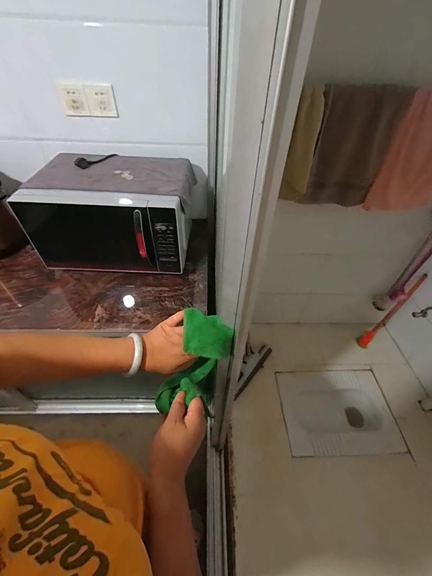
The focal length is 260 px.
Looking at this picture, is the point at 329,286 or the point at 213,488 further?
the point at 329,286

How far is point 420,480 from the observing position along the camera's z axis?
126.3 cm

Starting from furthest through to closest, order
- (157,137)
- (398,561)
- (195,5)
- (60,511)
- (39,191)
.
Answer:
(195,5) → (398,561) → (157,137) → (39,191) → (60,511)

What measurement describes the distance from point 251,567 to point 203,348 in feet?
3.94

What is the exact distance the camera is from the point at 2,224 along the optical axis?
2.750 feet

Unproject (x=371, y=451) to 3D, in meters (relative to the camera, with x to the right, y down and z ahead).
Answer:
(0.784, 0.825, 1.289)

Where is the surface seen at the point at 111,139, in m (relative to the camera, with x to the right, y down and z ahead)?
(-0.362, -0.513, 0.885)

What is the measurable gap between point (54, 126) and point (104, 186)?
82.0 cm

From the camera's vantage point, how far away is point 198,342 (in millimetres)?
448

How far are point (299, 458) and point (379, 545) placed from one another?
1.474 feet

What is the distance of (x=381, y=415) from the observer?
1376mm

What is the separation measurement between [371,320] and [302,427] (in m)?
0.78

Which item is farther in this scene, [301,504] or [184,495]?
[301,504]

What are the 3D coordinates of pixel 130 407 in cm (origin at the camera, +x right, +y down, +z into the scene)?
(-43.0, 60.5, 129.0)

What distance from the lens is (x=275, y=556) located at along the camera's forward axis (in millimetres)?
1082

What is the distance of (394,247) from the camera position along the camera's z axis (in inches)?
49.39

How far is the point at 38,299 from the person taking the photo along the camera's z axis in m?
0.81

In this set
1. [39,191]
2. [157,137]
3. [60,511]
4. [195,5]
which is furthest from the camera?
[195,5]

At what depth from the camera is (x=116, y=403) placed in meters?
1.28

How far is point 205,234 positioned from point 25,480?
0.89 metres

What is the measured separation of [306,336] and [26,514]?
158.7cm

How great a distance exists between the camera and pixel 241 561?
1049mm
